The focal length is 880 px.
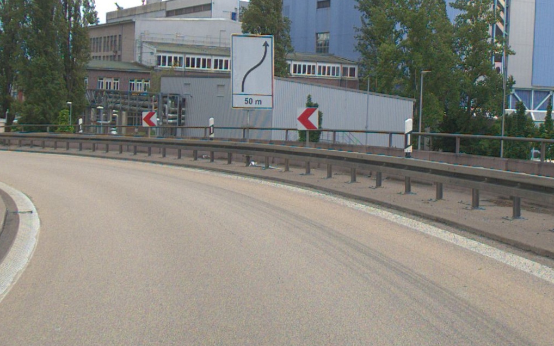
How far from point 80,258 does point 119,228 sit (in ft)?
8.95

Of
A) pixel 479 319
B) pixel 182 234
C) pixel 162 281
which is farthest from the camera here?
pixel 182 234

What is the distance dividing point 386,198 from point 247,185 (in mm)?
5146

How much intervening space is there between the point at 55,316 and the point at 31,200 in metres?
10.9

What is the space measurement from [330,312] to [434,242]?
372 cm

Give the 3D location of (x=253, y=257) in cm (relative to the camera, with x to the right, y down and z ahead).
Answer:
(-26, 90, 1003)

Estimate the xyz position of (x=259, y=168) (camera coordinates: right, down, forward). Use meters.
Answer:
(-0.46, -0.12, 24.16)

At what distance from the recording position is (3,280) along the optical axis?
29.3 feet

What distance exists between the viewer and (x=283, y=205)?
15.2m

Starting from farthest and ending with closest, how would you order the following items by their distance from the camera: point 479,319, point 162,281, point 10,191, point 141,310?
point 10,191 > point 162,281 > point 141,310 > point 479,319

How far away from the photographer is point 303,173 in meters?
21.5

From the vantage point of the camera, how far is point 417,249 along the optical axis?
10.1m

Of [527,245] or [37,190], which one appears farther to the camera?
[37,190]

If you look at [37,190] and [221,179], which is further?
[221,179]

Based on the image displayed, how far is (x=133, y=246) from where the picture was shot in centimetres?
1113

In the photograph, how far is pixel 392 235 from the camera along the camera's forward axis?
37.1 feet

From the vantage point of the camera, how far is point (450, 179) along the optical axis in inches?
529

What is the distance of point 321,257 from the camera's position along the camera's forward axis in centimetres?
985

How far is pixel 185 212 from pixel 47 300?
22.6 feet

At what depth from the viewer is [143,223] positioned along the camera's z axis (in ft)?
44.3

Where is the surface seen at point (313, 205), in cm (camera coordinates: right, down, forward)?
(63, 52, 1507)

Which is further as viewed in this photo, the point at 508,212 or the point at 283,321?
the point at 508,212

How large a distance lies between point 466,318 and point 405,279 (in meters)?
1.57
